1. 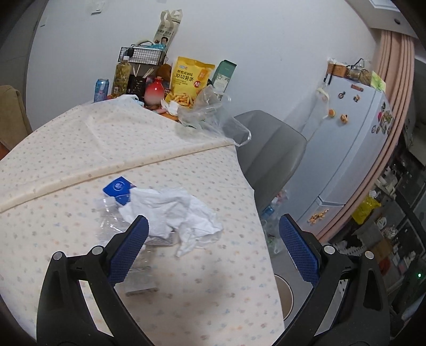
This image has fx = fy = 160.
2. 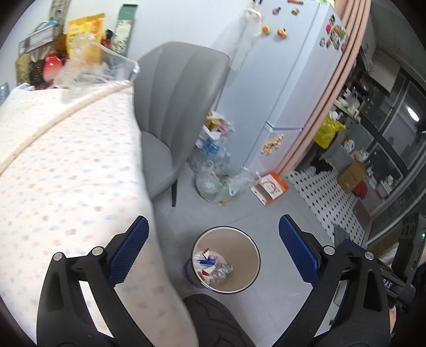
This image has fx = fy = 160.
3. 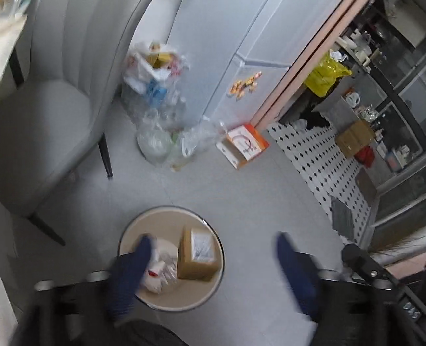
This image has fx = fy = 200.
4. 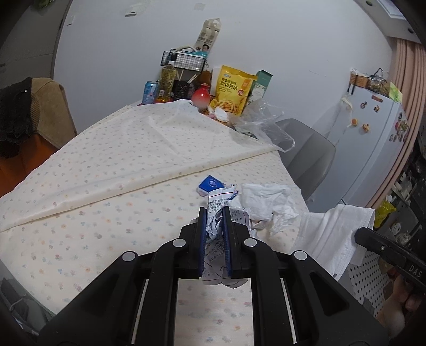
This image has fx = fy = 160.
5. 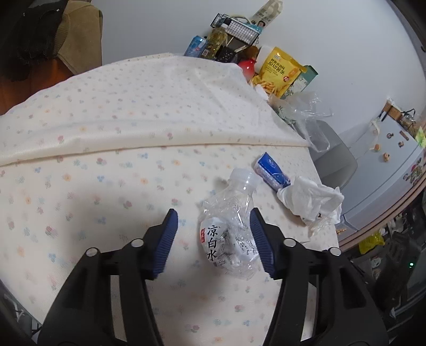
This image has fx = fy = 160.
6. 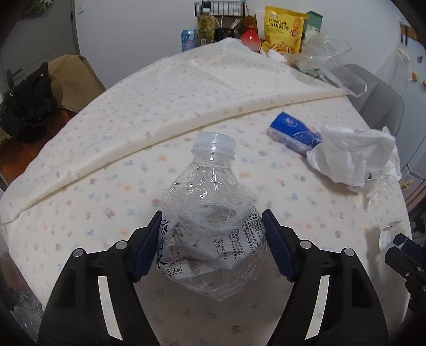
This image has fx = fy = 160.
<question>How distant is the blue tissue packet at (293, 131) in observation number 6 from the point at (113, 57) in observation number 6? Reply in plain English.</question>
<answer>The blue tissue packet at (293, 131) in observation number 6 lies at a distance from the point at (113, 57) in observation number 6 of about 1475 millimetres.</answer>
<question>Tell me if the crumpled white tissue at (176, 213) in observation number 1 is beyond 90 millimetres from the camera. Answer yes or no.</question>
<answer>Yes.</answer>
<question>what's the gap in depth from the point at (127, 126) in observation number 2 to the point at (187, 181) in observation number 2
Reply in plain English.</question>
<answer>Relative to the point at (127, 126) in observation number 2, the point at (187, 181) in observation number 2 is further back by 904 millimetres.</answer>
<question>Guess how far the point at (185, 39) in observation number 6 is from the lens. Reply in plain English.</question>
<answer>The scene depth at the point at (185, 39) in observation number 6 is 488 millimetres.</answer>
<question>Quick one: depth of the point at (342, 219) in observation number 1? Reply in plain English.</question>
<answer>The camera sees the point at (342, 219) in observation number 1 at a depth of 1041 millimetres.</answer>
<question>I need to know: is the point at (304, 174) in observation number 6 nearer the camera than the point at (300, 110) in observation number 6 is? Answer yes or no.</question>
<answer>Yes.</answer>
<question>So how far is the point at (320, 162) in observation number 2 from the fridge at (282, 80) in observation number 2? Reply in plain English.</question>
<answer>The Euclidean distance from the point at (320, 162) in observation number 2 to the fridge at (282, 80) in observation number 2 measures 1774 millimetres.</answer>
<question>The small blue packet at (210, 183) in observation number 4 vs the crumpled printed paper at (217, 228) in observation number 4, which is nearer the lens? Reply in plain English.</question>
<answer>For the small blue packet at (210, 183) in observation number 4 versus the crumpled printed paper at (217, 228) in observation number 4, closer to the camera is the crumpled printed paper.</answer>
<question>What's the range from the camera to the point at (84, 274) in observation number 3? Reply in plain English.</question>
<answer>The camera's distance to the point at (84, 274) in observation number 3 comes out to 610 millimetres.</answer>
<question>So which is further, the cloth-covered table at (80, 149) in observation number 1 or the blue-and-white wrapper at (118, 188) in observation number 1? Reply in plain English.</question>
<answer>Comparing the cloth-covered table at (80, 149) in observation number 1 with the blue-and-white wrapper at (118, 188) in observation number 1, the object at greater depth is the cloth-covered table.</answer>
